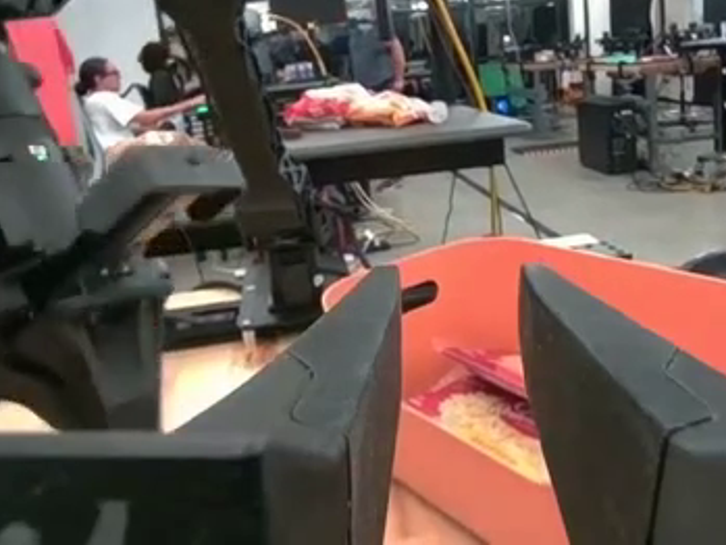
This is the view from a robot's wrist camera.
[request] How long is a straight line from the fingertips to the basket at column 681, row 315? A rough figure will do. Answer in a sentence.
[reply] The gap from the gripper tips to the basket at column 681, row 315 is around 0.37 m.
